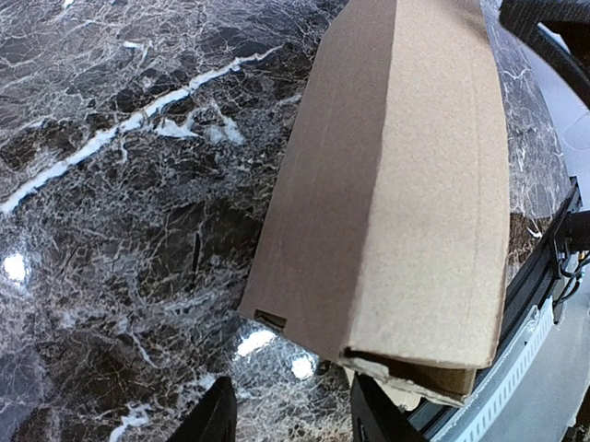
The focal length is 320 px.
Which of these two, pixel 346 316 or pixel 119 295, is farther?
pixel 119 295

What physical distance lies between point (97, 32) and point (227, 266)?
0.141m

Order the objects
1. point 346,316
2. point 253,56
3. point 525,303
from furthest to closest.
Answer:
point 525,303 → point 253,56 → point 346,316

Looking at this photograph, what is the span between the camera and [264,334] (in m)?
0.147

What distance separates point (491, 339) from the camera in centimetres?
6.7

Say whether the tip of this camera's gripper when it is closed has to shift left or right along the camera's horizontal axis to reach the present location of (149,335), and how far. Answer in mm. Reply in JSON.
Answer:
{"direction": "left", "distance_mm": 62}

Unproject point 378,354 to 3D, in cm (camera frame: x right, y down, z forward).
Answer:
(1.9, 2.8, 6.0)

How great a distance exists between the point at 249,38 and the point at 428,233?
6.15 inches

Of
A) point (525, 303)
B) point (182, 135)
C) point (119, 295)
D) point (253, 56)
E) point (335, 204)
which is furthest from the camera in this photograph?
point (525, 303)

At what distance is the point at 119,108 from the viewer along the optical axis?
0.422 feet

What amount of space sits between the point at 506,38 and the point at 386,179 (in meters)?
0.559

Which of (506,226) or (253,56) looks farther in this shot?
(253,56)

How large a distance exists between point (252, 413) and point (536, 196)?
0.404 meters

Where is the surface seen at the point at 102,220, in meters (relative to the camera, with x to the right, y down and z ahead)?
(-0.080, -0.001, 0.121)

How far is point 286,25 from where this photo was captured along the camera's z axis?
176 mm

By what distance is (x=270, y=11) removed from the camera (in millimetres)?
173

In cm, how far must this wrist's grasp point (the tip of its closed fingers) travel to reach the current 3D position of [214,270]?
6.8

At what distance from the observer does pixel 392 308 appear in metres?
0.062

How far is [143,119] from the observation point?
0.437ft

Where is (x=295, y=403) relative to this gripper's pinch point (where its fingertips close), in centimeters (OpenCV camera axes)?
(0.2, 4.2, 5.6)

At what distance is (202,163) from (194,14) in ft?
0.307

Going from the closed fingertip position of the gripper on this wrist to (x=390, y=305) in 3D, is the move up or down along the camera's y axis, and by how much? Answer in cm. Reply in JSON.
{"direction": "up", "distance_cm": 3.7}

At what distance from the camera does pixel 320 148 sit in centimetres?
10.9

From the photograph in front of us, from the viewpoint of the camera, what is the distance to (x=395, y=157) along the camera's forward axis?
0.071 metres

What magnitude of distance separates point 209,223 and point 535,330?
1.246 feet

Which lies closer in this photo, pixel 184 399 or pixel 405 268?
pixel 405 268

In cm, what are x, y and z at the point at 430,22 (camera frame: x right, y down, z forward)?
(5.1, -7.1, 8.9)
